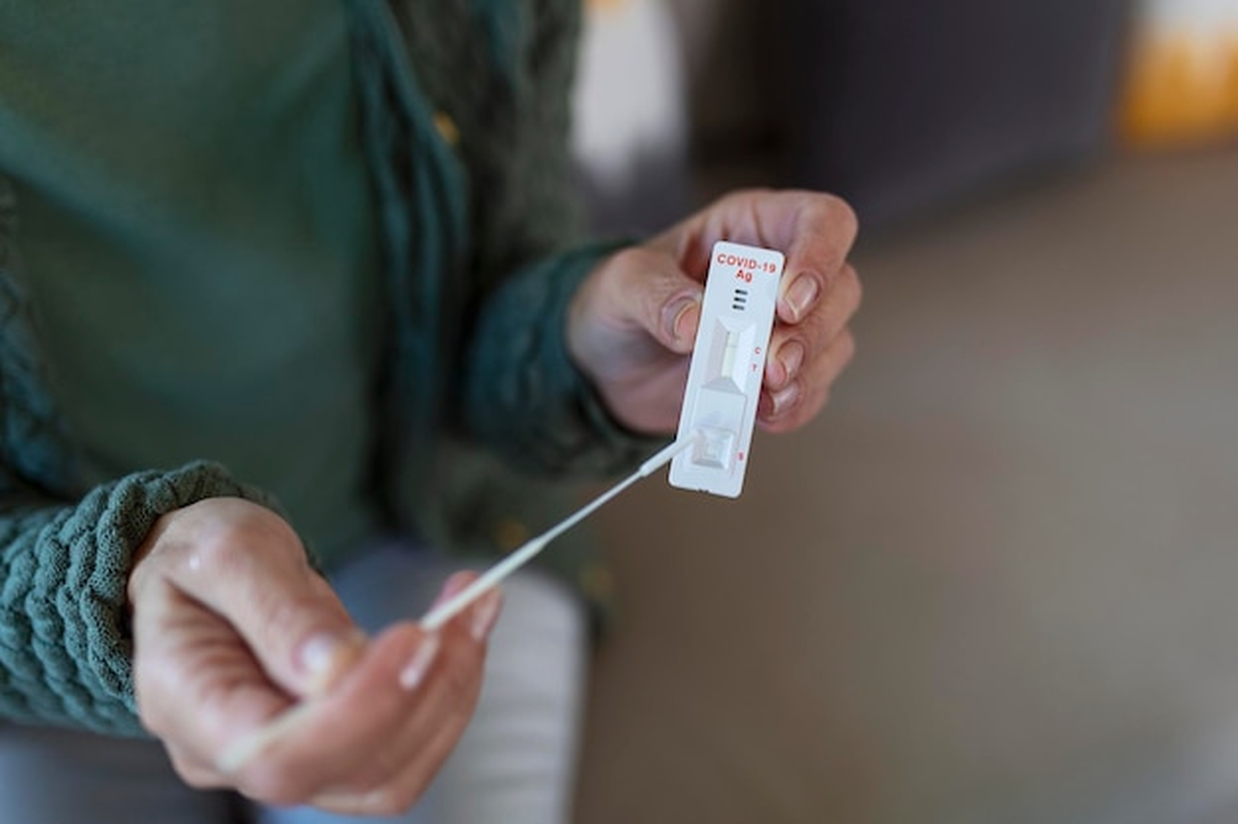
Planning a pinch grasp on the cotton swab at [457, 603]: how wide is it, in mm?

My estimate is 3 mm.

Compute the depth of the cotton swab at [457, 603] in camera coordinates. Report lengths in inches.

20.2 in or so.

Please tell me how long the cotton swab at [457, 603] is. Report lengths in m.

It's about 0.140 m long.

